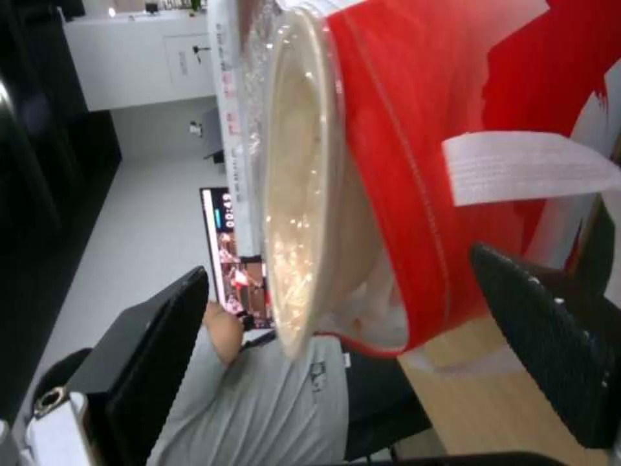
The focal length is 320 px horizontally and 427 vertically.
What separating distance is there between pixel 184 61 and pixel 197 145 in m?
0.954

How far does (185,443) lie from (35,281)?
10.698 feet

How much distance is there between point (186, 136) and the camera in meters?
4.593

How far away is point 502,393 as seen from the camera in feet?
1.358

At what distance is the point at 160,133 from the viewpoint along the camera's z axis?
14.737ft

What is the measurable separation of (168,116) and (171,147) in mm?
350

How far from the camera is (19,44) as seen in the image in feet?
10.399

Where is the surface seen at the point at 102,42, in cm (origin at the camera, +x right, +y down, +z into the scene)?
(-247.6, -173.4, 369.9)

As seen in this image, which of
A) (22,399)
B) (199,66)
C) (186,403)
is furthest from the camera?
(199,66)

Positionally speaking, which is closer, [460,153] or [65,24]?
[460,153]

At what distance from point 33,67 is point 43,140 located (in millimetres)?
586

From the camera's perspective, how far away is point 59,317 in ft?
9.581

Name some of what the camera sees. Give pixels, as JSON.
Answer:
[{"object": "red panel", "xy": [453, 96]}, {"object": "bowl", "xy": [304, 195]}]

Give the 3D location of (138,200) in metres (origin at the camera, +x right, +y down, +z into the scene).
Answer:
(-2.182, -0.333, 3.967)

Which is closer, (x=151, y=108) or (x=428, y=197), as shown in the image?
(x=428, y=197)

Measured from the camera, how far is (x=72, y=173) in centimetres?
377.4

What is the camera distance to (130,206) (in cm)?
389.4

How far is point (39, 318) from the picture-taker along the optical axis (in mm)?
2801
